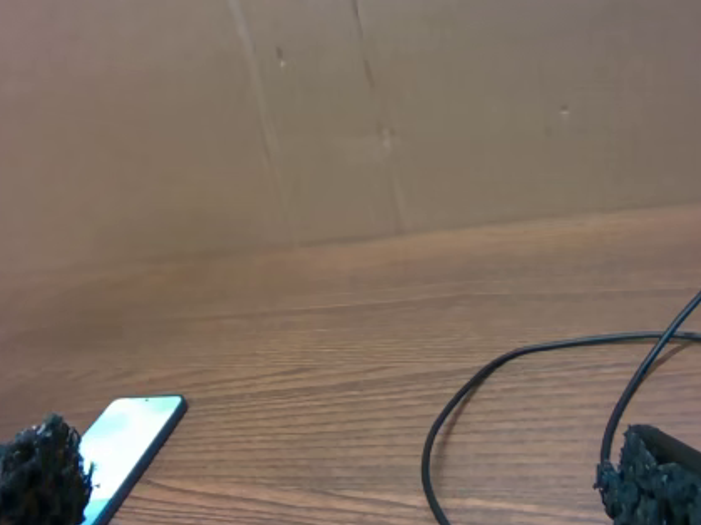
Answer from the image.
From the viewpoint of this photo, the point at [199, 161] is 69.2 cm away.
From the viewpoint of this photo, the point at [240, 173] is 68.4 cm away.
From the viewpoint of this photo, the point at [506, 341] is 42.0 cm away.
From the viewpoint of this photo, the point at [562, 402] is 35.0 cm away.
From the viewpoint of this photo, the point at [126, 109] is 69.0 cm away.
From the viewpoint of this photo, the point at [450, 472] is 32.4 cm away.
